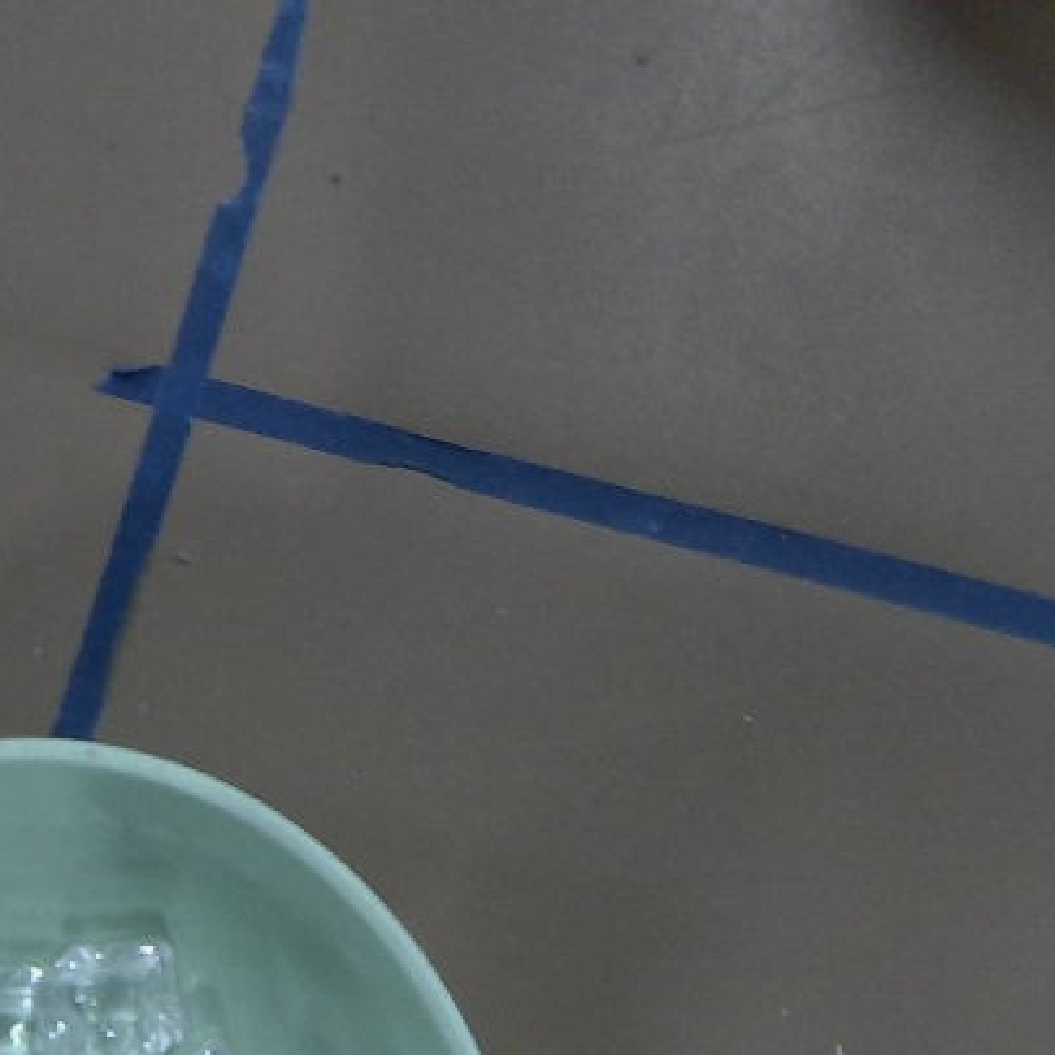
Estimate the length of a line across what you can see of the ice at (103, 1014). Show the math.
True size ≈ 2.6 cm
Edge pixels: (38, 1017), (181, 1012)
Apparent size = √((181 − 38)² + (1017 − 1012)²) = 143 px
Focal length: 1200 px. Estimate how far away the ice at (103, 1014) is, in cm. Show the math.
Depth = focal length × true size / apparent size = 1200 × 2.6 / 143 = 21.8 cm
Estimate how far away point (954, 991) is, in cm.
25.5
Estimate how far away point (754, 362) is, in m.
0.267
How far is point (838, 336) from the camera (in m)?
0.266
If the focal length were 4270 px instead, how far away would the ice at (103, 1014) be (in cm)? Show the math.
Depth = focal length × true size / apparent size = 4270 × 2.6 / 143 = 77.6 cm
